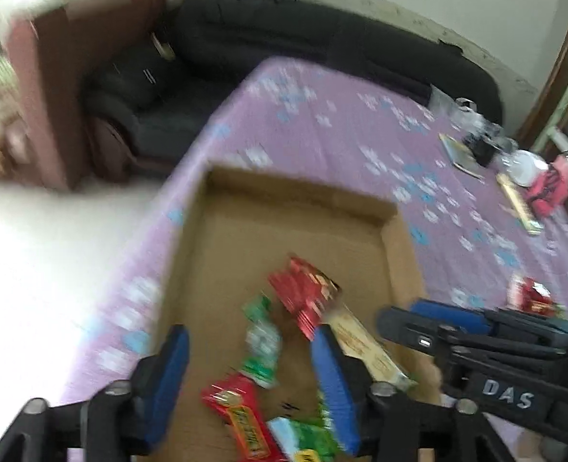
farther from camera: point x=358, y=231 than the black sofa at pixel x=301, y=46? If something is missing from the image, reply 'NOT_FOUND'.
No.
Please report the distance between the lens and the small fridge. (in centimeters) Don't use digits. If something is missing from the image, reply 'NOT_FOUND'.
NOT_FOUND
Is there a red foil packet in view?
Yes.
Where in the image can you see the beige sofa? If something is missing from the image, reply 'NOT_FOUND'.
NOT_FOUND
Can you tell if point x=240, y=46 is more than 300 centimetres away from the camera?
No.
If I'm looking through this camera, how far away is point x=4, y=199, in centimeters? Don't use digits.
One hundred three centimetres.
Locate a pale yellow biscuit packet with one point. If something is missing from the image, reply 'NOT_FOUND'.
x=368, y=350
